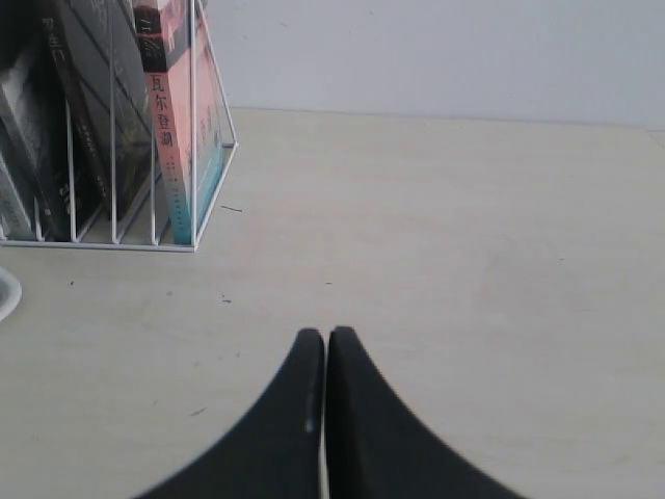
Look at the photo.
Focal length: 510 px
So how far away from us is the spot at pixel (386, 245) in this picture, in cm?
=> 44.2 cm
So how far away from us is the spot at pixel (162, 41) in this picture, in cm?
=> 33.8 cm
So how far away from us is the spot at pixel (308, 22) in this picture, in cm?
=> 60.7 cm
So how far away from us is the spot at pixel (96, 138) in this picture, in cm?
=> 41.8 cm
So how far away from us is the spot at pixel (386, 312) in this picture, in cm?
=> 37.8 cm
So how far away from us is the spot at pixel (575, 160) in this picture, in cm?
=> 58.0 cm
